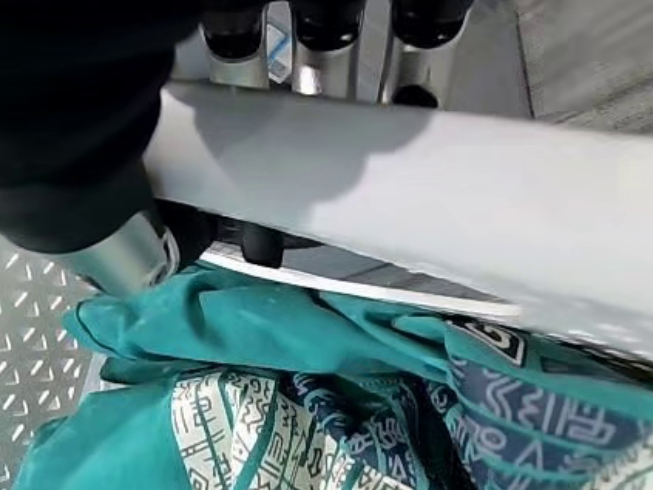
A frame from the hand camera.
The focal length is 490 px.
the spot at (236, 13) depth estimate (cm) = 9.7
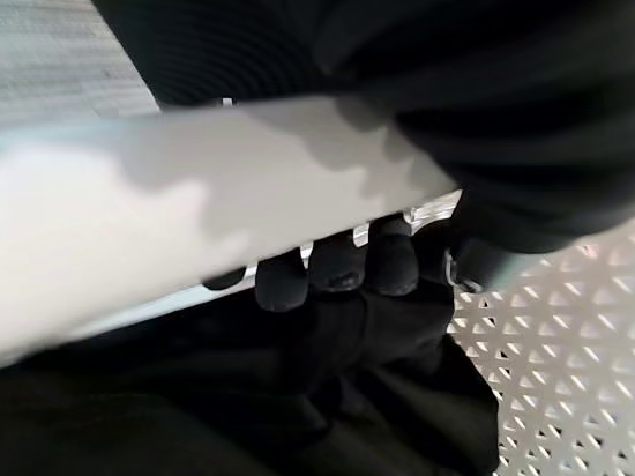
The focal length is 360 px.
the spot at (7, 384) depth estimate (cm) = 14.1
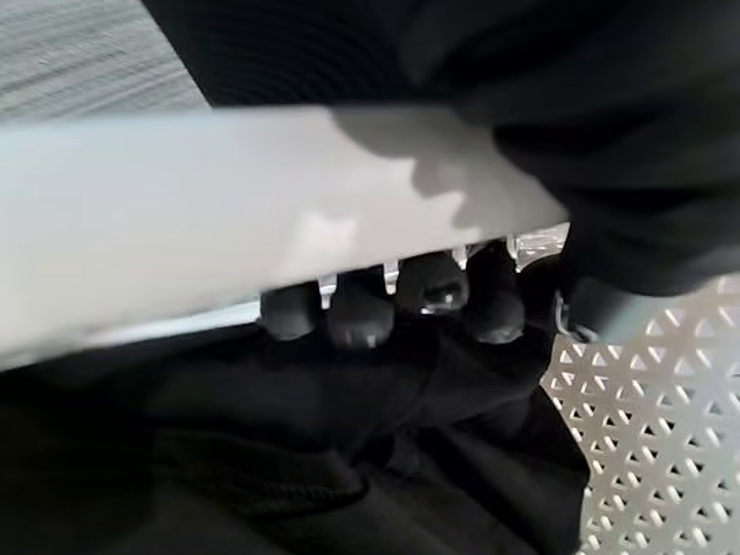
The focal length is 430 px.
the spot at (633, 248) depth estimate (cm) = 7.2
